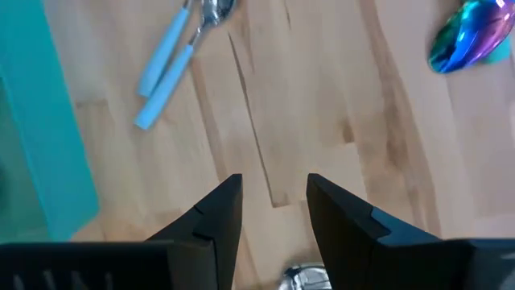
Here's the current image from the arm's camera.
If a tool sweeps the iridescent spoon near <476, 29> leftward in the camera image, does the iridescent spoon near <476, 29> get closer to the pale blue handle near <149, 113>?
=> yes
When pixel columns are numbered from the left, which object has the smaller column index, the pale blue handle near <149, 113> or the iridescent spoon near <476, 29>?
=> the pale blue handle
